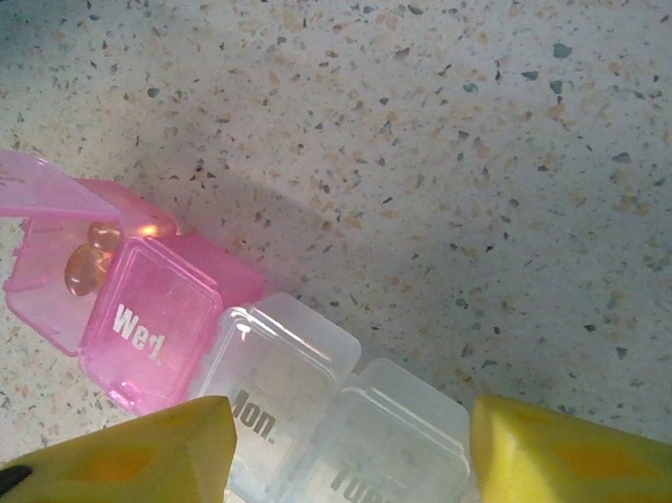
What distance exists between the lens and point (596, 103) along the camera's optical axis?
0.341ft

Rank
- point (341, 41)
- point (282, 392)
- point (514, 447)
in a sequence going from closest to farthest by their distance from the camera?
point (514, 447)
point (282, 392)
point (341, 41)

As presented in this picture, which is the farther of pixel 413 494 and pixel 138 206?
pixel 138 206

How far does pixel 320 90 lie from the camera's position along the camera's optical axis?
0.118 m

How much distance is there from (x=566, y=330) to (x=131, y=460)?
0.307 ft

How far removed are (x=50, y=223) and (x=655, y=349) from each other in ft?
0.474

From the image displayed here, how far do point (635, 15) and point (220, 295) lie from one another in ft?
0.381

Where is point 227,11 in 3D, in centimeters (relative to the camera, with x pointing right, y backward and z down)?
(-3.0, -12.5, -6.8)

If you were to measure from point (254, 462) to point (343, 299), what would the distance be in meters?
0.043

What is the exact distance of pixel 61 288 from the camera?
0.357 ft

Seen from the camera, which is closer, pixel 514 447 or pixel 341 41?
pixel 514 447

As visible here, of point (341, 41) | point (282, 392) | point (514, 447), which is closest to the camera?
point (514, 447)

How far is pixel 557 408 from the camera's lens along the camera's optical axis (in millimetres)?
102

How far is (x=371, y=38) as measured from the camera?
116 millimetres

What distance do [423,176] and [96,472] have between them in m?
0.090

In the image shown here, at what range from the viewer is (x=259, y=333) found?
9.4cm

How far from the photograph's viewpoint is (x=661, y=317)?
0.324ft

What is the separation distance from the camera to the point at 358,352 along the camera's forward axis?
104 millimetres

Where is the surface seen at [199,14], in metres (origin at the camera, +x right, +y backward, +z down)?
(-0.039, -0.127, -0.068)

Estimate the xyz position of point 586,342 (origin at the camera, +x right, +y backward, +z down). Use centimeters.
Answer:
(5.8, -10.2, 2.1)

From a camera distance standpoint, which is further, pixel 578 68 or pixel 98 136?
pixel 98 136

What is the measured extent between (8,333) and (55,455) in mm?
90

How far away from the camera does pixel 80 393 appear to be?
0.130m
